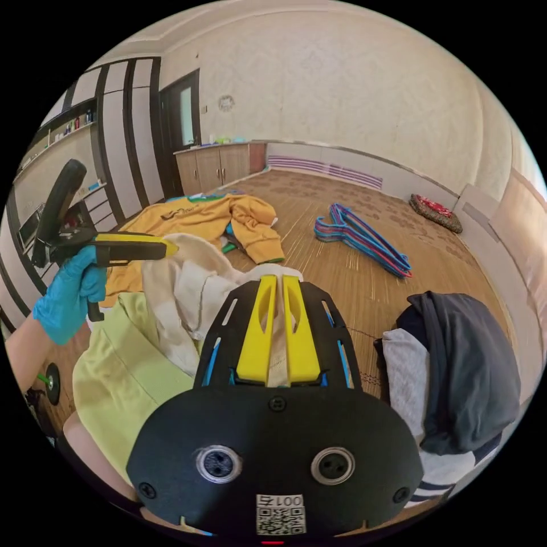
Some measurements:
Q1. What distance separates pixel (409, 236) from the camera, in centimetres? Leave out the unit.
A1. 73

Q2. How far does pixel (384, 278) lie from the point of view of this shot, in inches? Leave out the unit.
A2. 18

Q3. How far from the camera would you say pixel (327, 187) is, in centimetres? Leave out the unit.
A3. 128

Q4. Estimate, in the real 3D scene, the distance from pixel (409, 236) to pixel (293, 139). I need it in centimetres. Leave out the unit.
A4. 172

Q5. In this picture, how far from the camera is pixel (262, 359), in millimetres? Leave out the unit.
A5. 64

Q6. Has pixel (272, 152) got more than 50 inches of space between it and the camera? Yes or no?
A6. yes

